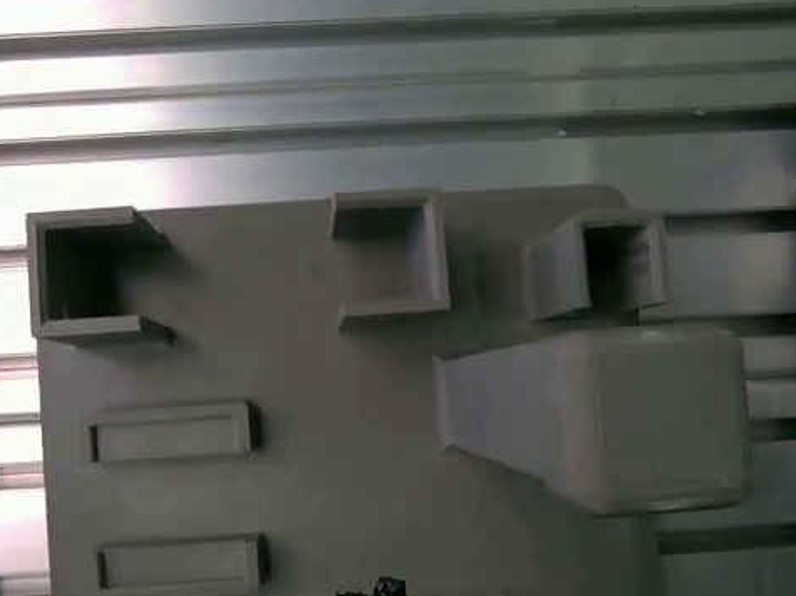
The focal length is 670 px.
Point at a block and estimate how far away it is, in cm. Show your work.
Location: (624, 419)
Edges: (586, 330), (600, 515)
Apparent size = √((600 − 586)² + (515 − 330)²) = 186 px
Physical size ≈ 2.8 cm
Depth = focal length × physical size / apparent size = 670 × 2.8 / 186 = 10.1 cm
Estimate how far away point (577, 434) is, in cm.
10.2
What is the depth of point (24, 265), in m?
0.245
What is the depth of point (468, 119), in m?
0.248
